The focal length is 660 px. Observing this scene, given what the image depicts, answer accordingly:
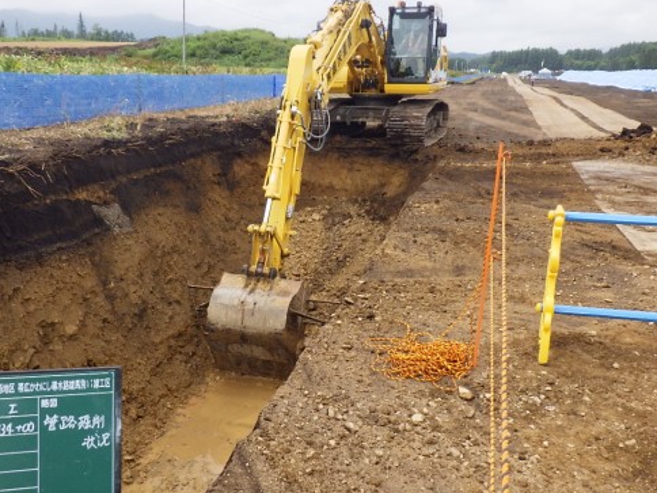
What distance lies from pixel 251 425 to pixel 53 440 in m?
4.46

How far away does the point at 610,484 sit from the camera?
4.41 metres

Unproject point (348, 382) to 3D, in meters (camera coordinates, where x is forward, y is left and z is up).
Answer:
(5.78, -0.17, -1.20)

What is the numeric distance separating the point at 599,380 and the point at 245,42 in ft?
165

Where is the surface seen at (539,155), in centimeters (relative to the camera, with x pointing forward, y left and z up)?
(1673, -529, 228)

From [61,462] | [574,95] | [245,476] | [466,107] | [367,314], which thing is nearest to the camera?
[61,462]

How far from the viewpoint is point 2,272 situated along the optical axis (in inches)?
284

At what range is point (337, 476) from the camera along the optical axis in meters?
4.56

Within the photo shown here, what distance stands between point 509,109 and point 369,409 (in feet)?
94.3

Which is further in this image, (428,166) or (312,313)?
(428,166)

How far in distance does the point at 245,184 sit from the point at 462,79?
65780 millimetres

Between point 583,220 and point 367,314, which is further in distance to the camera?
point 367,314

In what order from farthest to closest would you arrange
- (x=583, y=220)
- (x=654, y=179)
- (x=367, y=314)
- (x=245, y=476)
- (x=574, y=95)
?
1. (x=574, y=95)
2. (x=654, y=179)
3. (x=367, y=314)
4. (x=583, y=220)
5. (x=245, y=476)

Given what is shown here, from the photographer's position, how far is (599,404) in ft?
17.5

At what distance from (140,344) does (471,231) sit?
5333 millimetres

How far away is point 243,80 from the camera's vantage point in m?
25.0

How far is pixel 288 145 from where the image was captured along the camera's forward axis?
7821mm

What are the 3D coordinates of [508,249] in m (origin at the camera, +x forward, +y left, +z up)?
(9.54, -2.58, -0.04)

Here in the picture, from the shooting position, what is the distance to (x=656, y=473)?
4516 millimetres

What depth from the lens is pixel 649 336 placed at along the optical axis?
658 cm

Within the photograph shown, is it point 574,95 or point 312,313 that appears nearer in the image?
point 312,313

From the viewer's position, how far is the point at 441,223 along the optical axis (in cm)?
1088

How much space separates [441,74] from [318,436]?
45.0 feet
